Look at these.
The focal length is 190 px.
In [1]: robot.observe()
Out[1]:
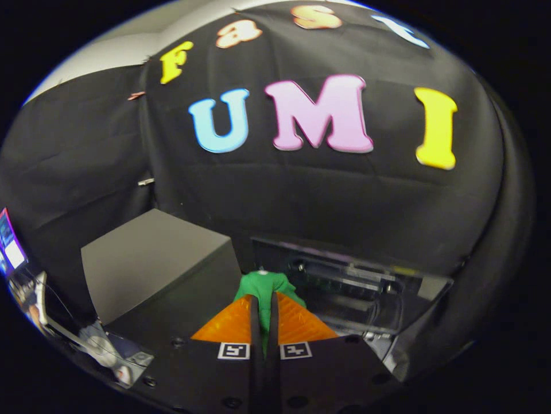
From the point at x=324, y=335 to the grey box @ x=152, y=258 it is 33.0 centimetres.
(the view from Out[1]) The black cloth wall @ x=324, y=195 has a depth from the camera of 66.8 centimetres.
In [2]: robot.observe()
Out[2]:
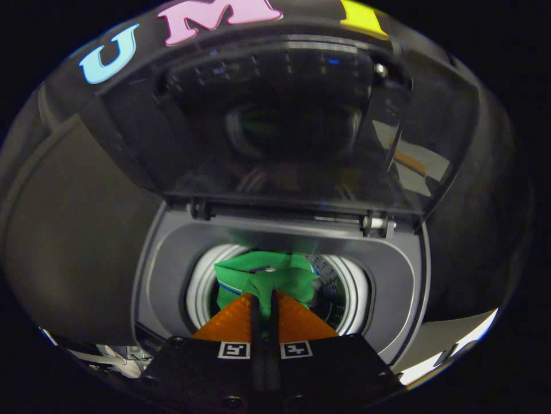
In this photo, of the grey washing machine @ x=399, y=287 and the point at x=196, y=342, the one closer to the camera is the point at x=196, y=342.
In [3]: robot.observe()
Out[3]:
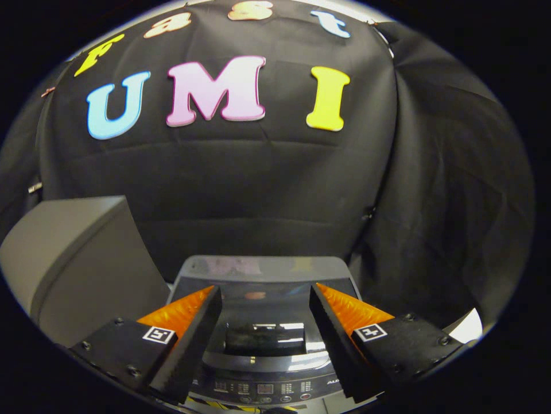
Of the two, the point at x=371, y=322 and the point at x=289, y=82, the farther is the point at x=289, y=82.
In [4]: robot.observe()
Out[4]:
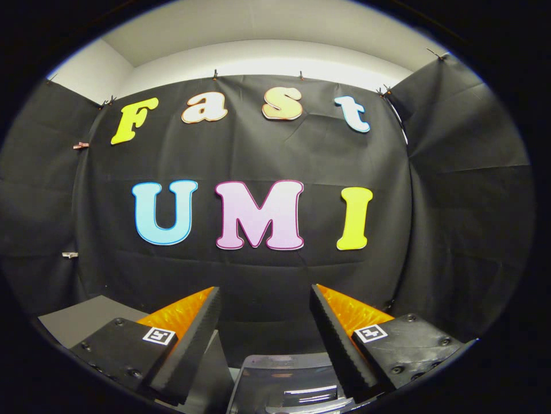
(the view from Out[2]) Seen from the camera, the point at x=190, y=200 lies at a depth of 21.3 centimetres.
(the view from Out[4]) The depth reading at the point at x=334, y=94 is 59.7 centimetres.
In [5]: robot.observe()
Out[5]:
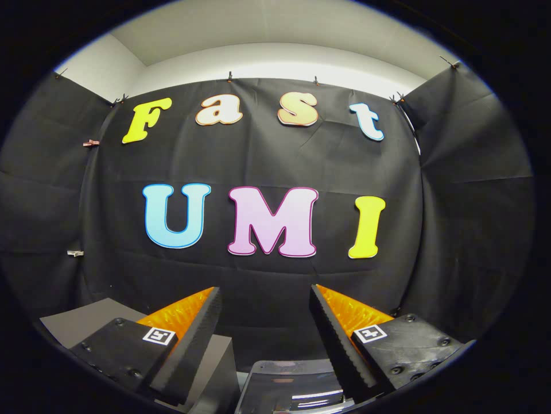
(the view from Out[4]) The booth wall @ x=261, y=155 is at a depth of 54.7 centimetres.
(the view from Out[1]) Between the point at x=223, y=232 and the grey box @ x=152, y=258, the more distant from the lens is the point at x=223, y=232.
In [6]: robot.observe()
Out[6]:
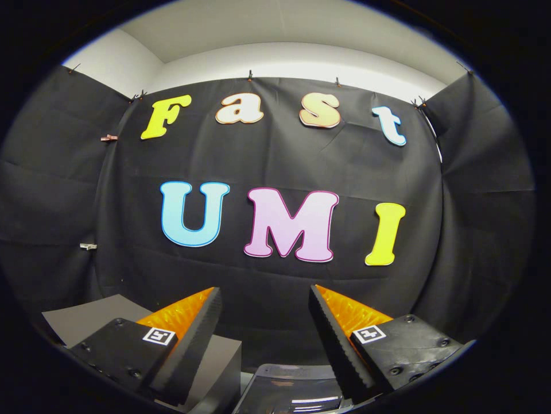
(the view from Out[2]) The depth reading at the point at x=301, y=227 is 19.2 centimetres.
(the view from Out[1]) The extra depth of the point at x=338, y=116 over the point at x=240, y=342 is 44.4 centimetres.
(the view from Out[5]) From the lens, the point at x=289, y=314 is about 50.4 centimetres away.
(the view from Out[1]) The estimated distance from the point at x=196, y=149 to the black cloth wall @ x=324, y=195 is 66.9 centimetres.
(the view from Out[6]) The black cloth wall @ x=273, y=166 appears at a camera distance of 54.2 centimetres.
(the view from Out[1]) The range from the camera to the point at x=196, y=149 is 84.9 centimetres.
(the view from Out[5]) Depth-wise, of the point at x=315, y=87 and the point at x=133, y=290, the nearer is the point at x=133, y=290.
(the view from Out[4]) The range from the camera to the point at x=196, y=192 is 53.6 centimetres.
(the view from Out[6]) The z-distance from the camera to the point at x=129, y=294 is 53.3 centimetres.
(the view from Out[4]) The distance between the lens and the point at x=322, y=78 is 61.7 centimetres.
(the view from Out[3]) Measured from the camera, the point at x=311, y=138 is 46.5 centimetres away.
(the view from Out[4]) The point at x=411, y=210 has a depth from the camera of 57.9 centimetres.
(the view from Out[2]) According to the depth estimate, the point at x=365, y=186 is 14.9 centimetres from the camera.
